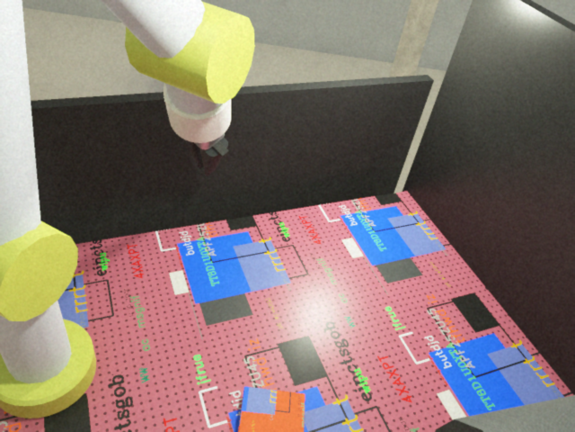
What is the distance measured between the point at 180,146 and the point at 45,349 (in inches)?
13.63

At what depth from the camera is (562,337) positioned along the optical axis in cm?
64.7

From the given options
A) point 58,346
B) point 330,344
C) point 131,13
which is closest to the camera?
point 131,13

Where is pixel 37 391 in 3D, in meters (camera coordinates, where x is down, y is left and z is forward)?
(0.184, 0.262, 0.522)

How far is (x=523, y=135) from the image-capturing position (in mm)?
656

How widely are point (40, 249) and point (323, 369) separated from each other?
14.40 inches

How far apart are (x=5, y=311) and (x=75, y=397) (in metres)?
0.184

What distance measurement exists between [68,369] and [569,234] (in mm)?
607

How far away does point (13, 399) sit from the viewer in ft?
1.683

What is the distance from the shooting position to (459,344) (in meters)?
0.681

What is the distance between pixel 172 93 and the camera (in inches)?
20.02

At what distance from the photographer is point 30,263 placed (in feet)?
1.348

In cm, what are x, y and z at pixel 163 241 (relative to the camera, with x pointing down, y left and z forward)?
(3.8, 18.7, 74.9)

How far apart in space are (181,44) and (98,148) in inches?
12.48

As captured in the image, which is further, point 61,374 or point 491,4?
point 491,4

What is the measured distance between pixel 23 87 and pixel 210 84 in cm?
15.3

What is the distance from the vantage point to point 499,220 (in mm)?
719

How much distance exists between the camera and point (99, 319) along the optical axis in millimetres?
635

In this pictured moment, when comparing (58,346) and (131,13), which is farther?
(58,346)

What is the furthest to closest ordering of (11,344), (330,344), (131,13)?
1. (330,344)
2. (11,344)
3. (131,13)

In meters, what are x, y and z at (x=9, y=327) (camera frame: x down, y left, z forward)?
(0.102, 0.256, 0.460)

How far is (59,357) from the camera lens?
20.82 inches

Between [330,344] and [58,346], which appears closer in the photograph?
[58,346]
